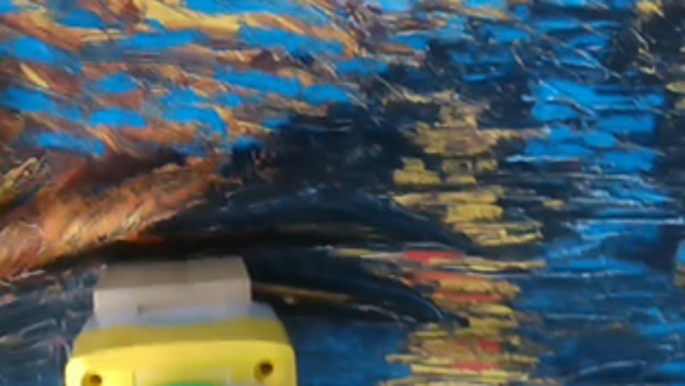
[request] Is the spot at pixel (44,249) in excess of 80 cm from the lens? Reply YES or NO.
[reply] NO
[request] Roughly how far is the spot at pixel (68,260) from the spot at pixel (452,304) in the actual scene (cm)? Roughly is fine.
[reply] 17
[request] Taking depth into account, what's the distance between the spot at pixel (465,380) and the spot at pixel (437,164) (cm)? Roughly is fine.
[reply] 9
[request] Quick one: depth of the spot at pixel (568,66) (cm)? Roughly is fine.
[reply] 44
[request] At what distance from the camera does the spot at pixel (452,304) appear (cm)? Roughly is fine.
[reply] 43
[request] what is distance of the spot at pixel (151,131) to the camera
In cm, please. Roughly is fine.
[reply] 41
